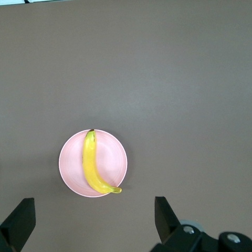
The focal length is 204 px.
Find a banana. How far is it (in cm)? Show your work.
Position in the image: (92, 165)
Edges: (84, 141), (108, 193)
Span in the image = sqrt((108 - 84)^2 + (193 - 141)^2) = 57 px
Real span ≈ 16.5 cm
Distance = focal length * real span / span in the image = 204 * 16.5 / 57 = 59.1 cm
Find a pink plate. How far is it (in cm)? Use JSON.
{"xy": [109, 157], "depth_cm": 60.7}
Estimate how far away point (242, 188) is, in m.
0.618
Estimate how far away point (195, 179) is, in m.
0.616
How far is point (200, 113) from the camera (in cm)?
61.2
